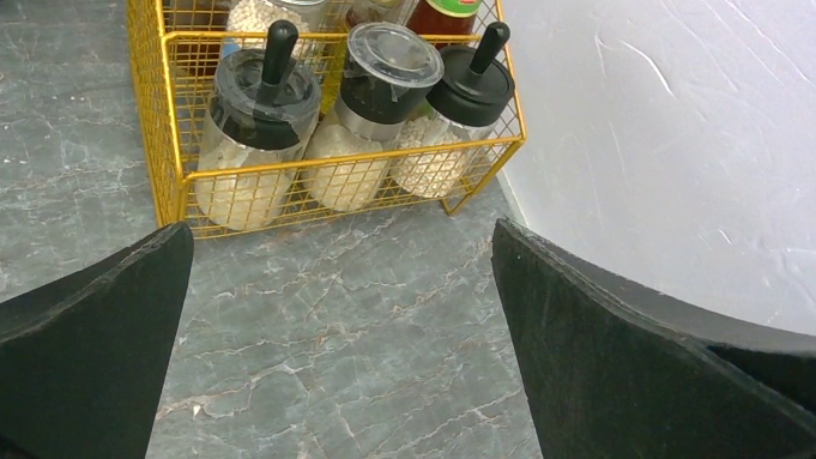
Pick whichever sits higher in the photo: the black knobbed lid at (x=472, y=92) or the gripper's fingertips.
the black knobbed lid at (x=472, y=92)
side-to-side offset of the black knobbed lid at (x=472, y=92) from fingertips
right 89mm
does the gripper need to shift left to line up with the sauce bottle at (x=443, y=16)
no
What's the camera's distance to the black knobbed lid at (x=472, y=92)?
approx. 355mm
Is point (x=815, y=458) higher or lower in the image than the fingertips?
lower
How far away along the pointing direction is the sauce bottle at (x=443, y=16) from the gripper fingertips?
approx. 247mm
